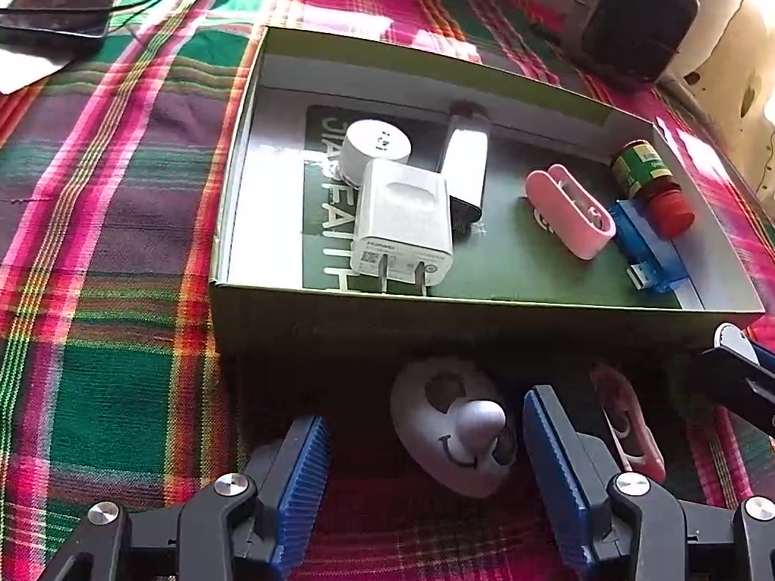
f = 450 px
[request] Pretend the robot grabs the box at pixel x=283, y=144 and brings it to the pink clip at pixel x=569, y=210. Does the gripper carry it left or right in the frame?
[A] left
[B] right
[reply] B
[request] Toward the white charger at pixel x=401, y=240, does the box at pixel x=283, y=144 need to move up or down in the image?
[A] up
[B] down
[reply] B
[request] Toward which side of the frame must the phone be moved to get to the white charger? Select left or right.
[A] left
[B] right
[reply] B
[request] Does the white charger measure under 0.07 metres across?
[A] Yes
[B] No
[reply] A
